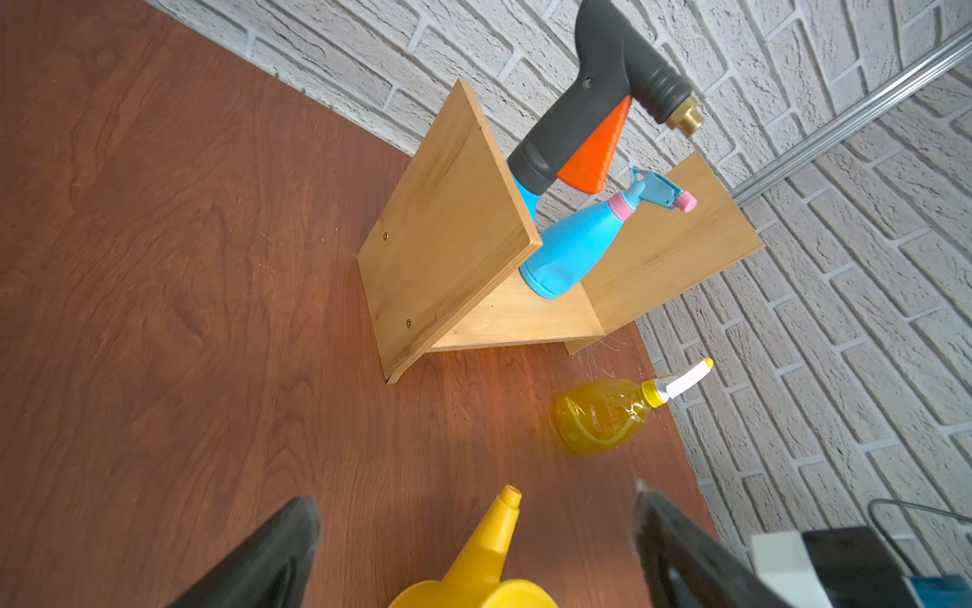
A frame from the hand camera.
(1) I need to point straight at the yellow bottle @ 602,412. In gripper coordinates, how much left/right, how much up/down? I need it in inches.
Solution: right 6.4 in; down 8.8 in
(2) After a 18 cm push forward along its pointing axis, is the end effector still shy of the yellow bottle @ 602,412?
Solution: yes
